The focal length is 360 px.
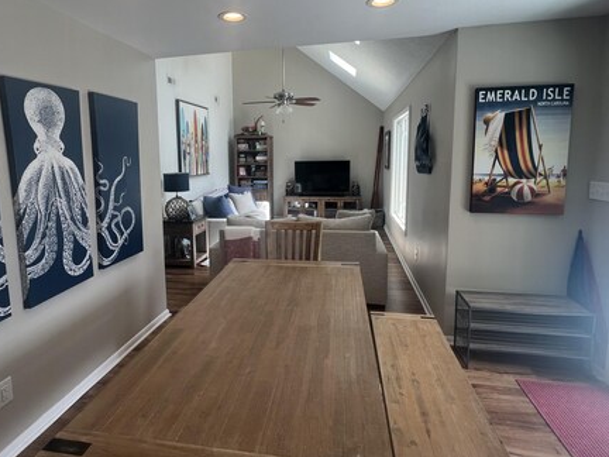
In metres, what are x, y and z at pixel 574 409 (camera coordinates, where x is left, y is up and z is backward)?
(-1.48, -0.99, -2.23)

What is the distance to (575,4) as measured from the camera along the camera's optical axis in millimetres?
2074

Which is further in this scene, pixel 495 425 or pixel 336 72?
pixel 336 72

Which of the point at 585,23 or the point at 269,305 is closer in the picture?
the point at 269,305

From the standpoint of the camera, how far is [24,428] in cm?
178

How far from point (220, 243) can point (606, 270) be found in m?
2.95

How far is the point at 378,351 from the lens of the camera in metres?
1.63

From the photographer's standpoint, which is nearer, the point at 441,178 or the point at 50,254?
the point at 50,254

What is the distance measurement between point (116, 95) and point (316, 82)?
18.4 ft

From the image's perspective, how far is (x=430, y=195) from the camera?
3.25m

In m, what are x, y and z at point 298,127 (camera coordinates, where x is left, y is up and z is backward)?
(0.17, 2.18, -7.42)

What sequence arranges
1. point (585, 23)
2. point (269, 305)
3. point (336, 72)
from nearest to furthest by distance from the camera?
point (269, 305)
point (585, 23)
point (336, 72)

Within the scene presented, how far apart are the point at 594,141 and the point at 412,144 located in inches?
79.5

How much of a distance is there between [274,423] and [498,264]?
2241mm

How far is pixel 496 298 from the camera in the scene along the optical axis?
2575 mm

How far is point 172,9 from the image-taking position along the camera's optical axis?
1.80 m

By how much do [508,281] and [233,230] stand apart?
7.58ft

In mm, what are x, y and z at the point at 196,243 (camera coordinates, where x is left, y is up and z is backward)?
(1479, -176, -4729)

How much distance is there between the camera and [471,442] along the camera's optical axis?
113 cm

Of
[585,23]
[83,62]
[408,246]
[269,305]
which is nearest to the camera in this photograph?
[269,305]

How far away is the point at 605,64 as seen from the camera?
91.0 inches

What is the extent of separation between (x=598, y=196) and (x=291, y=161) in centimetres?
574

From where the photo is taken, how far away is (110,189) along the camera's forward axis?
2213 millimetres
